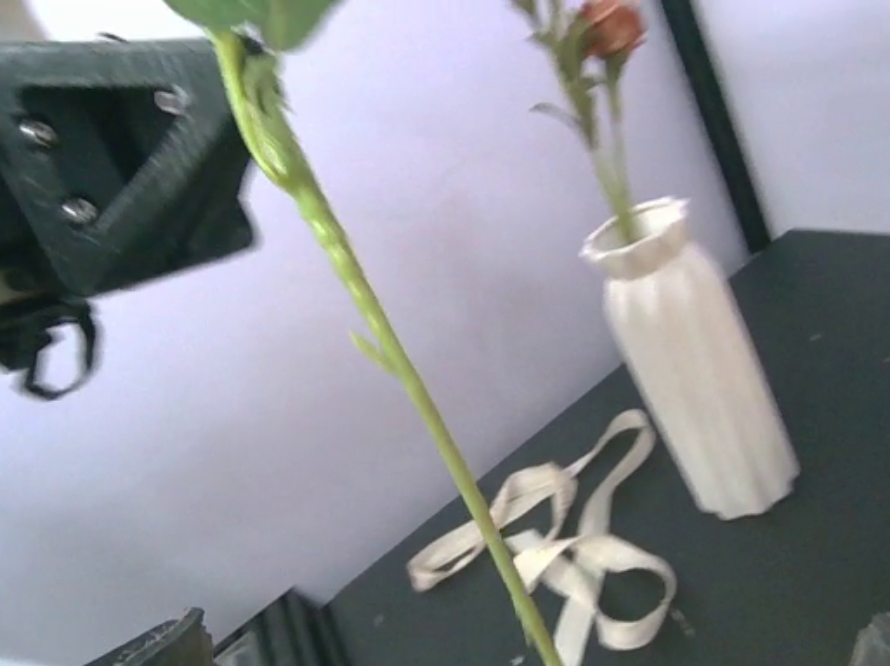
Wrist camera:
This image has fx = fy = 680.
- How much jaw opening does the off-white vase require? Use cm. Tell me briefly.
- About 8.0 cm.
- Find the distance between the off-white vase near (679, 328) and the stem near (301, 182). Use cm. Answer in a sentence.
- I'd say 31.3 cm.
- Which object lies further away from the lens, the stem near (301, 182) or the ribbon? Tell me briefly.
- the ribbon
